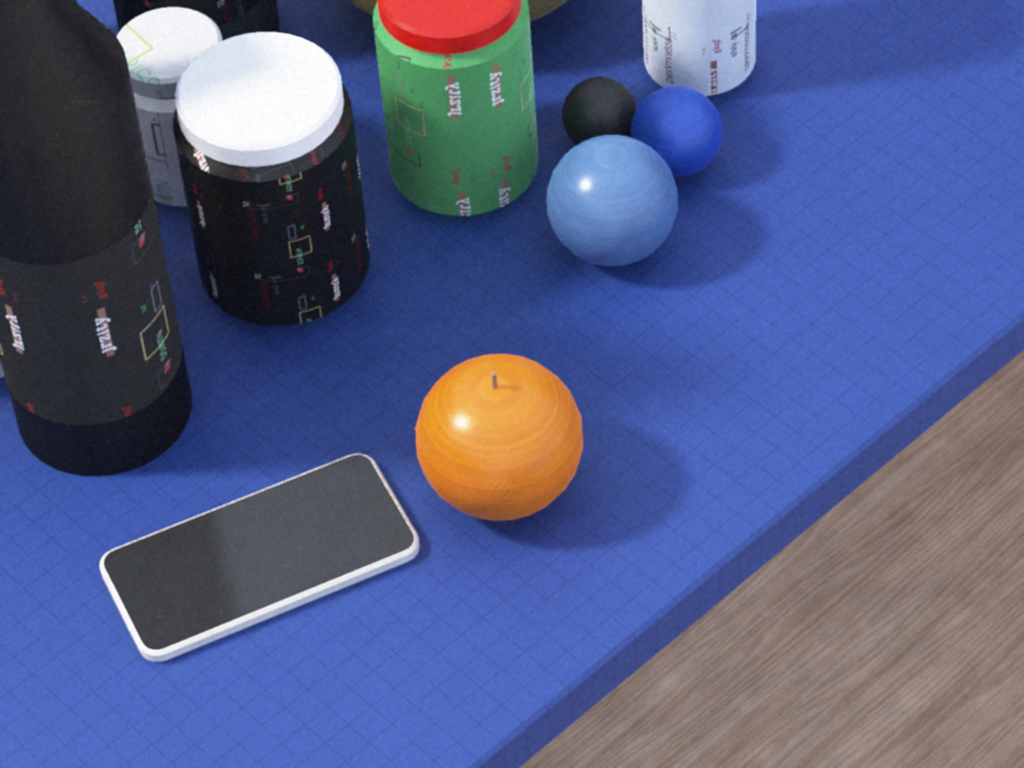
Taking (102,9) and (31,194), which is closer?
(31,194)

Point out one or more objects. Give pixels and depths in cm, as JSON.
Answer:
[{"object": "phone", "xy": [258, 557], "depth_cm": 160.8}]

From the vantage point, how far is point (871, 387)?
1.67 meters

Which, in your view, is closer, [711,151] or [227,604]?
[227,604]

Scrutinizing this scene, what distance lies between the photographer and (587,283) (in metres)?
1.72

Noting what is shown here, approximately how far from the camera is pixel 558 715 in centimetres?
156.5

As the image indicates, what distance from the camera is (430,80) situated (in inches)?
65.94

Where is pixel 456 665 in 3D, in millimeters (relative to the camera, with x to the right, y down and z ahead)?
(-26, 131, 1571)

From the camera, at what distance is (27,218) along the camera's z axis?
59.62 inches

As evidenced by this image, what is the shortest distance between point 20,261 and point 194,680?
21.2 cm

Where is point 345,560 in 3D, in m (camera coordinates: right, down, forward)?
(-0.079, 0.084, 1.604)

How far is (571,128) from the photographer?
1760 millimetres

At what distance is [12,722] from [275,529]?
0.515ft

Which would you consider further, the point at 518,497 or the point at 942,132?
the point at 942,132

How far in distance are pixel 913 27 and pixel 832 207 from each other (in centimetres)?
14.1

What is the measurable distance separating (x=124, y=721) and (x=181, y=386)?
183mm

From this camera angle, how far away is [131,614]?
1.59 metres

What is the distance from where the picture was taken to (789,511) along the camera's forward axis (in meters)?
1.62
